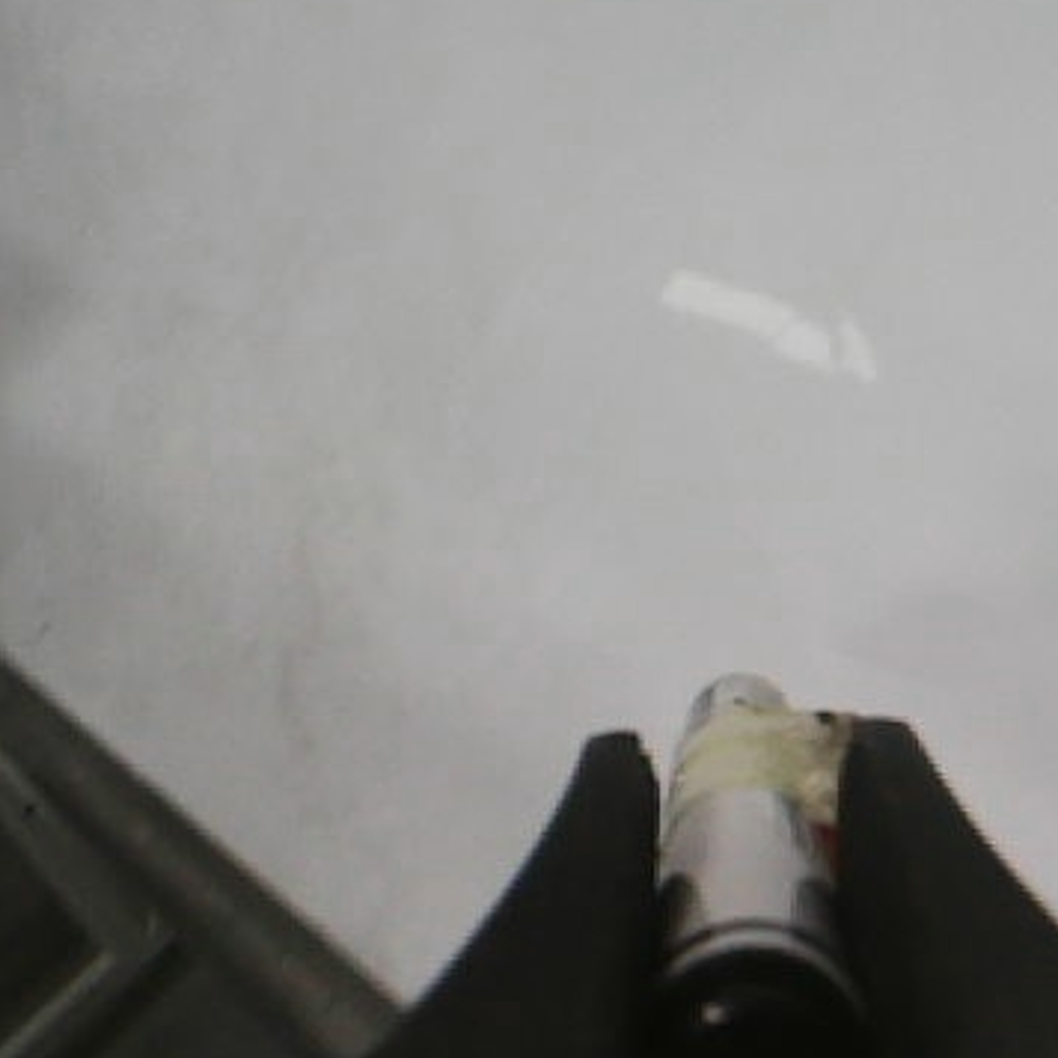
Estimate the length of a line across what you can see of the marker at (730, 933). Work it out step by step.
True size ≈ 1.1 cm
Endpoints: (661, 933), (836, 933)
Apparent size = 836 - 661 = 175 px
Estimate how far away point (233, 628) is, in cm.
35.6
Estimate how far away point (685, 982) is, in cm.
8.4
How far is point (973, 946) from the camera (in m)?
0.08
